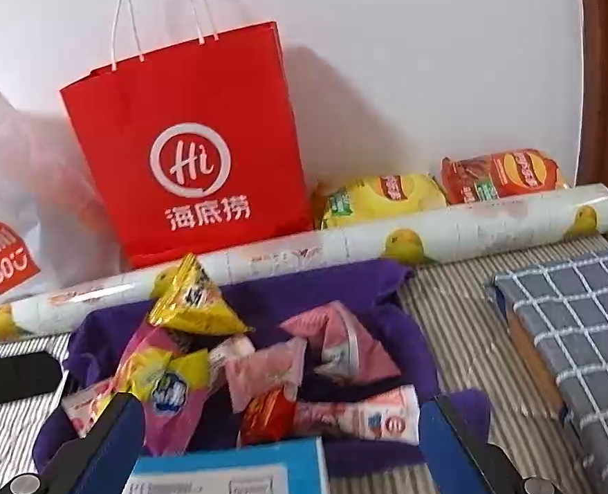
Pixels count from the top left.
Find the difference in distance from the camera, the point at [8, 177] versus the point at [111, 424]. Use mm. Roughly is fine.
Roughly 290 millimetres
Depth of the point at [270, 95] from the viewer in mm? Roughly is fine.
Roughly 401 millimetres
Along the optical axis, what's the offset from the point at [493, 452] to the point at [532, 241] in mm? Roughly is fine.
Roughly 377 millimetres
